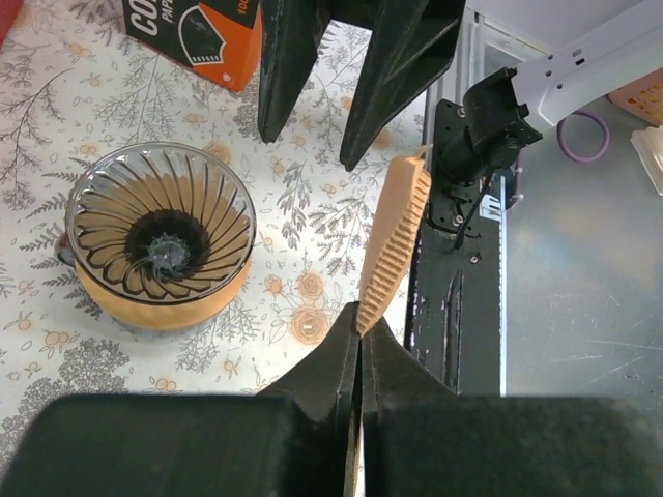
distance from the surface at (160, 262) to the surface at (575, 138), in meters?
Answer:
I get 0.668 meters.
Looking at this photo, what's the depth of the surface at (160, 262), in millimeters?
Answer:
Its depth is about 346 millimeters.
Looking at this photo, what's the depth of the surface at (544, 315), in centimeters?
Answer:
Close to 56.2 centimeters.
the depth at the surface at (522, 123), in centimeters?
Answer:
About 44.5 centimeters.
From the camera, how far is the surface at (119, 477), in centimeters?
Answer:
About 3.1 centimeters.
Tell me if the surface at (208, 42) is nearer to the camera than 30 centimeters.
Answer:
No
